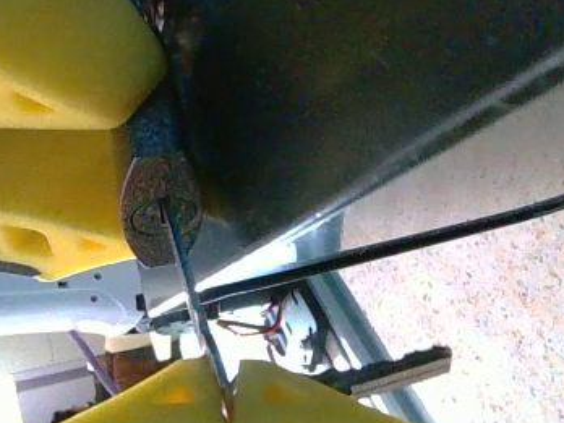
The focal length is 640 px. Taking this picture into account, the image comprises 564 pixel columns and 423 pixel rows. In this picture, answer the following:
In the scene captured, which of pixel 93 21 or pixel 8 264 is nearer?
pixel 93 21

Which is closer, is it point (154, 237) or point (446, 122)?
point (446, 122)

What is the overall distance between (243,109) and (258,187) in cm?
1.2

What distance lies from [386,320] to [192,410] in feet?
1.21

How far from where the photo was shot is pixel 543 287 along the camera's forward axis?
0.29 meters

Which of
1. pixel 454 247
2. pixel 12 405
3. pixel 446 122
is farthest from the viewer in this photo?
pixel 12 405

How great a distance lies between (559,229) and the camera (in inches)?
10.93

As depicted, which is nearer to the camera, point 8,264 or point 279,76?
point 279,76

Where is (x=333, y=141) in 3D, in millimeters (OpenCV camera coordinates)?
(5, -8, 69)

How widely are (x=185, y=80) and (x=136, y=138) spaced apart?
0.03m

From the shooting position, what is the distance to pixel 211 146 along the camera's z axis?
108 mm

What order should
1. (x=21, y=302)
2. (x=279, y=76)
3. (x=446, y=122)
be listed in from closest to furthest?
(x=446, y=122) → (x=279, y=76) → (x=21, y=302)

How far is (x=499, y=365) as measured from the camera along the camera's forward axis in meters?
0.33

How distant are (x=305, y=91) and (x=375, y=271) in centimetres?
37.1

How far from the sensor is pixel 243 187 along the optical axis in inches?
3.88

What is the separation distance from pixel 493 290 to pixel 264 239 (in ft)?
0.84

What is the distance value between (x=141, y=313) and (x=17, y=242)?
405 millimetres

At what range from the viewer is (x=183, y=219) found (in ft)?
0.34

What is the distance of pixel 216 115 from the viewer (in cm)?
10.1

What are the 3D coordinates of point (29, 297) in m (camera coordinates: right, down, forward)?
(-0.191, 0.065, 0.471)

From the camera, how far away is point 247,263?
0.363 ft

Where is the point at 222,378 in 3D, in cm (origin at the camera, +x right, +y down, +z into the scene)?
(-0.8, 2.2, 8.5)

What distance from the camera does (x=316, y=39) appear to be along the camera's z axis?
0.07 m
